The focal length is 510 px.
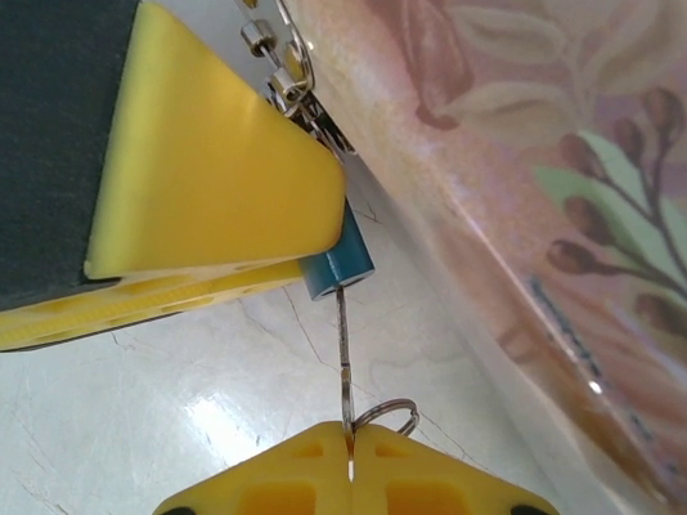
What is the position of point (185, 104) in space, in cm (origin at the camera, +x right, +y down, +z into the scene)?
(-2.0, -1.9, 6.4)

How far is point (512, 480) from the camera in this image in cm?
14.2

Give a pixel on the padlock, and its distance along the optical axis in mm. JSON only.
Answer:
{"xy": [337, 269], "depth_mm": 83}

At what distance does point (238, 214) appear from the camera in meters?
0.069

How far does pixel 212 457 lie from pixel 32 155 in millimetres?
145

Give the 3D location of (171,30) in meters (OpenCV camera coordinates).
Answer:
(-0.021, -0.028, 0.063)

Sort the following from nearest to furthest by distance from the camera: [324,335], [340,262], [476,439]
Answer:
[340,262] < [476,439] < [324,335]

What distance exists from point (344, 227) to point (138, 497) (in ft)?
0.508

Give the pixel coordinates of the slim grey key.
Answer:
(345, 339)

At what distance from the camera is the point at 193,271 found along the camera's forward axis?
0.067 meters

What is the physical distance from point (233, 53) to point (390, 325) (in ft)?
0.434

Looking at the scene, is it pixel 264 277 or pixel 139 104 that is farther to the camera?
pixel 264 277

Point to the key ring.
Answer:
(387, 416)

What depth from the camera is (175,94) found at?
0.063 meters

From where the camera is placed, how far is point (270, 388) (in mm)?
174

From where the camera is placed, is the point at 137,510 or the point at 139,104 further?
the point at 137,510

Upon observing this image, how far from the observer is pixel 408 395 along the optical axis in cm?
15.7

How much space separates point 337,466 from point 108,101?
0.058 metres

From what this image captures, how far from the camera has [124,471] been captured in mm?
187

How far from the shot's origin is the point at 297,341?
0.570 ft
